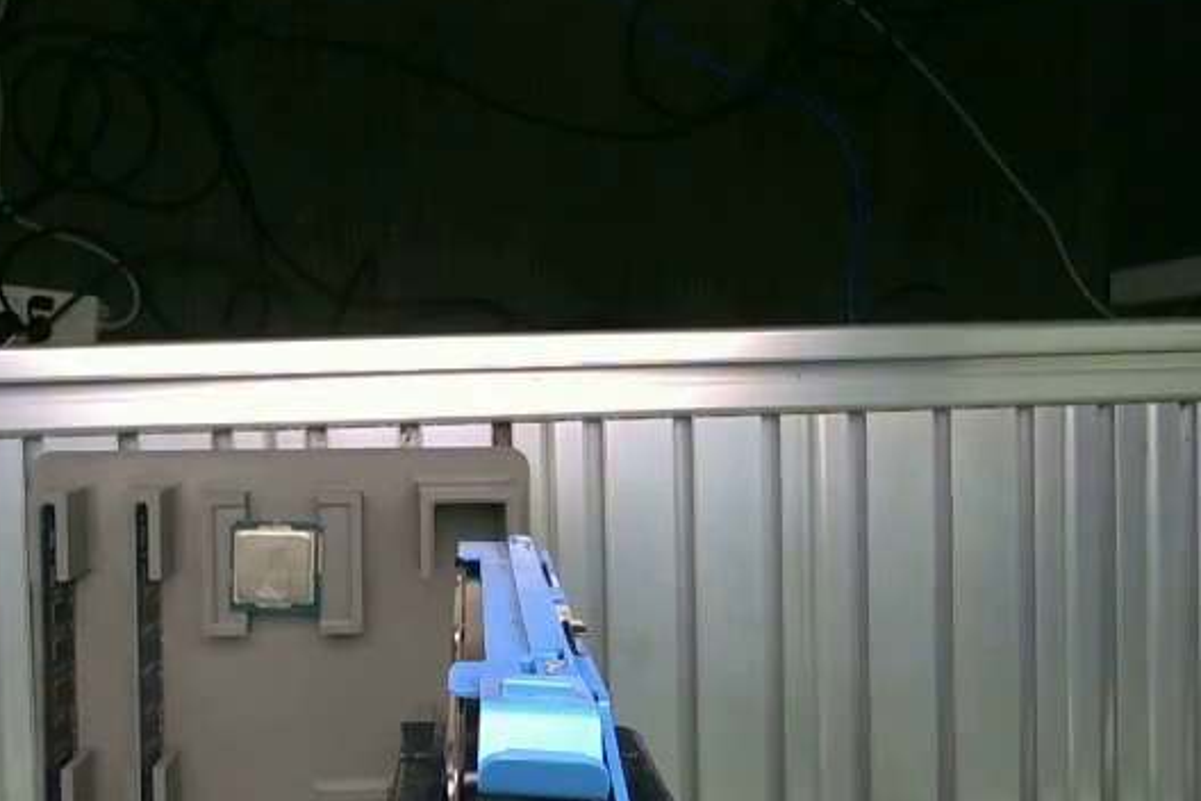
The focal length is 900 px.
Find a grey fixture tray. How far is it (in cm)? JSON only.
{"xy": [271, 724], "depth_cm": 37.9}
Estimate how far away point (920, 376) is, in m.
0.403
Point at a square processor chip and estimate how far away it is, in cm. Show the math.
Location: (276, 570)
Endpoints: (230, 567), (319, 567)
Apparent size = 319 - 230 = 89 px
True size ≈ 3.6 cm
Distance from the camera = focal length × true size / apparent size = 900 × 3.6 / 89 = 36.4 cm
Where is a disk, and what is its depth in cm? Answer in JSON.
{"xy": [528, 713], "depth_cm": 12.4}
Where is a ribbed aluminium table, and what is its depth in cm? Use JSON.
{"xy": [885, 610], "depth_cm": 40.6}
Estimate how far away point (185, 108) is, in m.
1.194
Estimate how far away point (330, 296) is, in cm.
121.2
